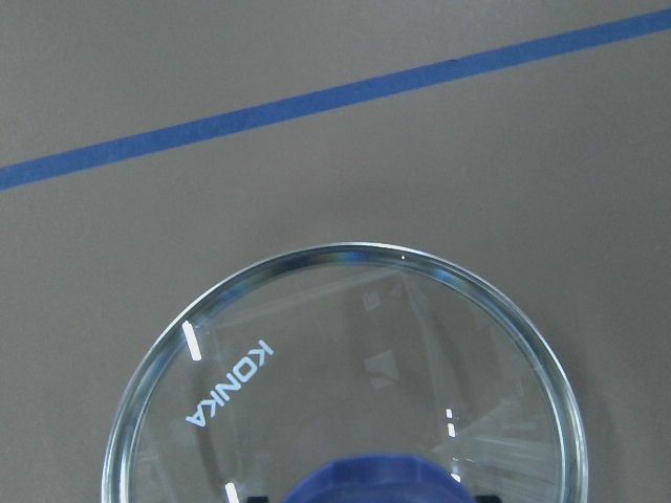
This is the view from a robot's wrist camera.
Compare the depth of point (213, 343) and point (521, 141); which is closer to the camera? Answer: Point (213, 343)
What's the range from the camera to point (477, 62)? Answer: About 23.0 cm
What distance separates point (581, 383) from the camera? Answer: About 22.0 cm
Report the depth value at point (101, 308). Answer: About 21.3 cm
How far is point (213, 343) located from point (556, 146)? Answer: About 17.9 cm
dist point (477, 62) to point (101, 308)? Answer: About 20.6 cm
